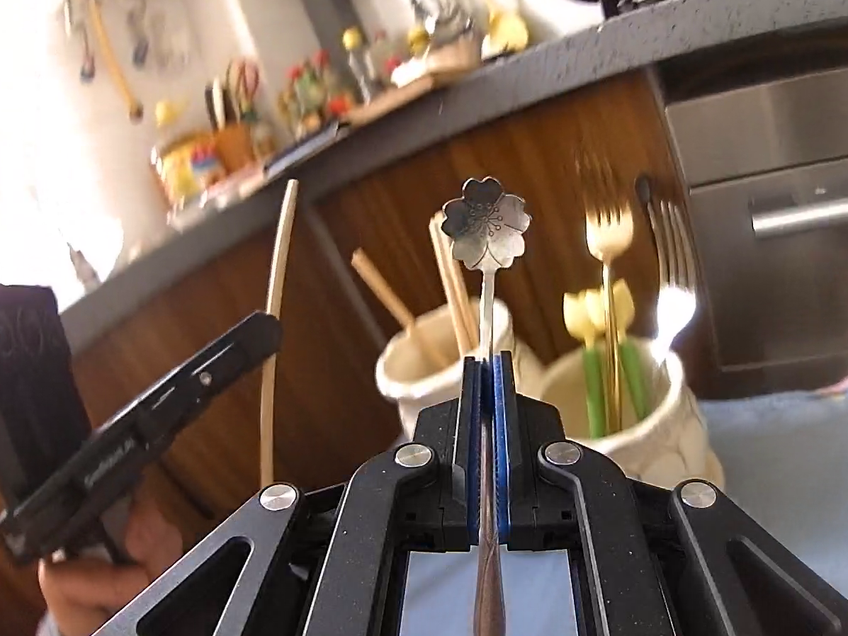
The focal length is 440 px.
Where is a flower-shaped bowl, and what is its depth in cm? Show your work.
Location: (484, 221)
Edge pixels: (451, 201), (522, 254)
Size in the image = √((522 - 451)² + (254 - 201)²) = 89 px
True size ≈ 2.7 cm
Depth = focal length · true size / size in the image = 440 · 2.7 / 89 = 13.3 cm
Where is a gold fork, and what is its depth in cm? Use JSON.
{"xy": [607, 234], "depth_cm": 22.8}
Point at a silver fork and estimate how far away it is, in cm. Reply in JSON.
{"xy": [672, 282], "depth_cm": 20.8}
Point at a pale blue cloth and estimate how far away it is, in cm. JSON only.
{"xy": [822, 474], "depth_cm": 18.8}
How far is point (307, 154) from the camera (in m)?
0.42
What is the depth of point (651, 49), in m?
0.29
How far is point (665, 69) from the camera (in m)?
0.34
